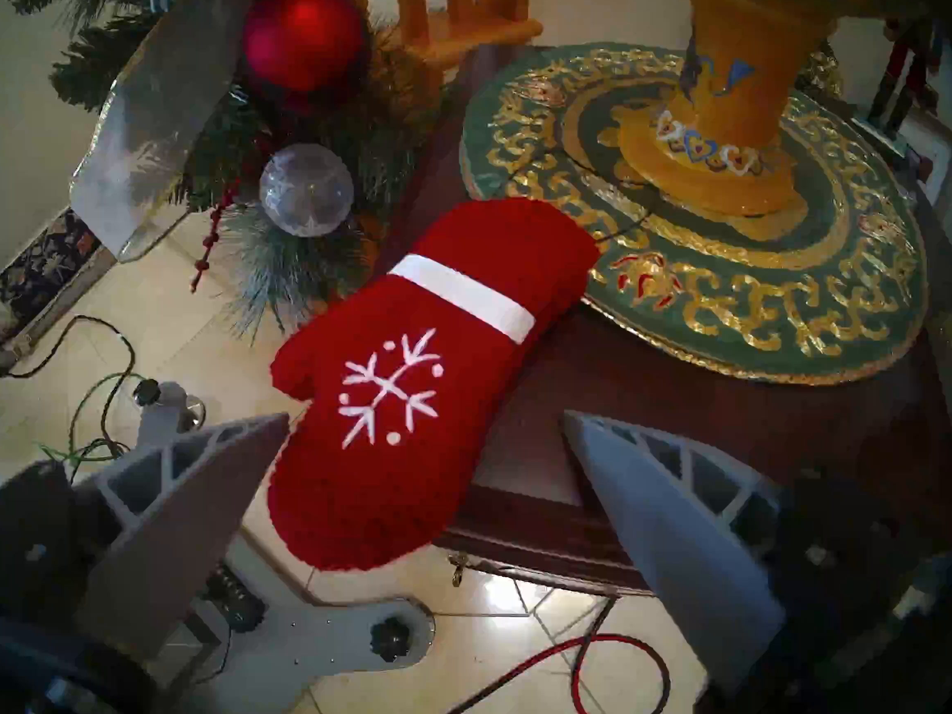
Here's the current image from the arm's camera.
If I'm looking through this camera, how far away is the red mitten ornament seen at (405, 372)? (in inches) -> The camera is 4.4 inches from the red mitten ornament seen at (405, 372).
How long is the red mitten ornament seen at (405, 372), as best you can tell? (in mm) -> It's 123 millimetres long.
